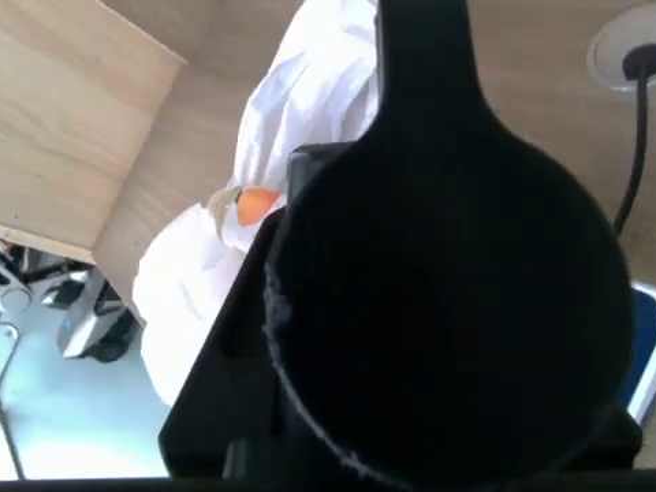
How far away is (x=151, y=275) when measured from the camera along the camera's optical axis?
1.162 ft

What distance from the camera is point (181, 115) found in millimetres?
643

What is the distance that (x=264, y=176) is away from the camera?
0.422 m

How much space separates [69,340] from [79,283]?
0.793ft

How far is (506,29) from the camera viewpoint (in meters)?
0.349

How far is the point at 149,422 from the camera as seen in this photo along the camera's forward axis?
1.640 meters

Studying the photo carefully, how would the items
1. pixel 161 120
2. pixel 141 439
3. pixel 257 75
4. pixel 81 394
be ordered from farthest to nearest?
pixel 81 394 → pixel 141 439 → pixel 161 120 → pixel 257 75

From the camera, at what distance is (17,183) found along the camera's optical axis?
598 mm

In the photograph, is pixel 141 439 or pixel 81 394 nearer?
pixel 141 439

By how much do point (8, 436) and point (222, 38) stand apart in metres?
2.610

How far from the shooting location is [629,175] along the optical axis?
26.3cm

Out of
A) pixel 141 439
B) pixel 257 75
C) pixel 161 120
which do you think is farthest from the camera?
pixel 141 439

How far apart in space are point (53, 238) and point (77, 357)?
1.330 m

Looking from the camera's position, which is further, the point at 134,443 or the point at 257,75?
the point at 134,443

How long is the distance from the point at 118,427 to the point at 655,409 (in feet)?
6.326

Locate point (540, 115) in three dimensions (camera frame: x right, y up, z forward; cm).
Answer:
(14.9, 9.1, 31.1)

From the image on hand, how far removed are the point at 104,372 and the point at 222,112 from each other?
1.762 m

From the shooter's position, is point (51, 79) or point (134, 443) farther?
point (134, 443)

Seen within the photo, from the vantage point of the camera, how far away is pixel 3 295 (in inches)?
64.39

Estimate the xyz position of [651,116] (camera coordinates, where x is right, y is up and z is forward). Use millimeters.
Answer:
(194, 78, 267)

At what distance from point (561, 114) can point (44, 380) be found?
2672 mm

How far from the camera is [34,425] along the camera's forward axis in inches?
85.91

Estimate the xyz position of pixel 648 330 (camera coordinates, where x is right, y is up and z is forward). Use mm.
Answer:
(133, -35, 185)
